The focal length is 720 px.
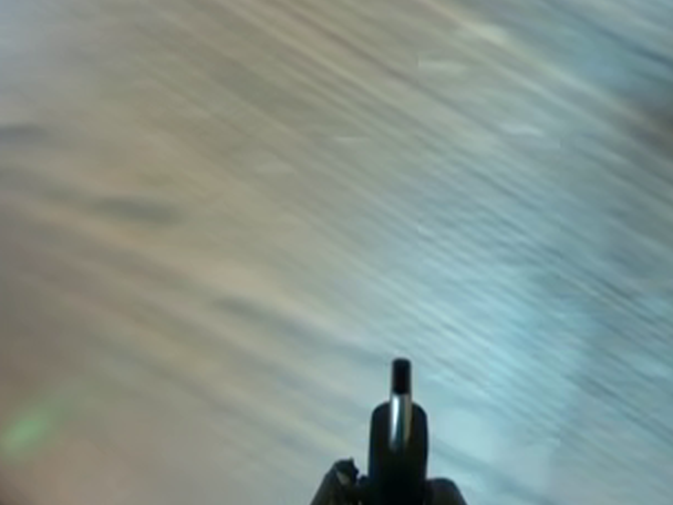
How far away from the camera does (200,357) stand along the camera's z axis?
21.3 centimetres

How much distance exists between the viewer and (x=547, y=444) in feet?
0.527

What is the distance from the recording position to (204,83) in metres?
0.169

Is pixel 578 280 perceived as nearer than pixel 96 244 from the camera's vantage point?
Yes

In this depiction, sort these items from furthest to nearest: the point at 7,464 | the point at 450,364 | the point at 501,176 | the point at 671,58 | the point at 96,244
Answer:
1. the point at 7,464
2. the point at 96,244
3. the point at 450,364
4. the point at 501,176
5. the point at 671,58

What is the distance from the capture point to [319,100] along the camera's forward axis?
0.155 metres

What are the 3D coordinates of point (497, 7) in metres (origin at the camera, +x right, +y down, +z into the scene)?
(0.029, -0.044, 0.126)

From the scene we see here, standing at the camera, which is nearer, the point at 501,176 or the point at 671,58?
the point at 671,58

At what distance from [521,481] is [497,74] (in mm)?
97

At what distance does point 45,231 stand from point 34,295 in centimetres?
2.9

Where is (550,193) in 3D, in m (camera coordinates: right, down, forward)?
(0.041, -0.011, 0.136)

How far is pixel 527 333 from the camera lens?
0.151 metres

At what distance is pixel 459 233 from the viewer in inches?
5.90

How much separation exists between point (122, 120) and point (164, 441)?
109mm

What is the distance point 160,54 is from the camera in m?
0.173

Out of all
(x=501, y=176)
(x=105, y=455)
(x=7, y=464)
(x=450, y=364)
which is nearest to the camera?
(x=501, y=176)

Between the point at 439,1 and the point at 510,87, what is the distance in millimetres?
21

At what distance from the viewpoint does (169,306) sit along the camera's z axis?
0.210 m

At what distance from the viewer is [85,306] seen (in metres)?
0.231

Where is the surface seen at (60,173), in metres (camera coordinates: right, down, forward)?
(-0.077, -0.022, 0.210)

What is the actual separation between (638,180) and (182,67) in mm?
105

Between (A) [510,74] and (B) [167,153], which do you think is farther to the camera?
(B) [167,153]

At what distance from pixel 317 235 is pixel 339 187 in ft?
0.049
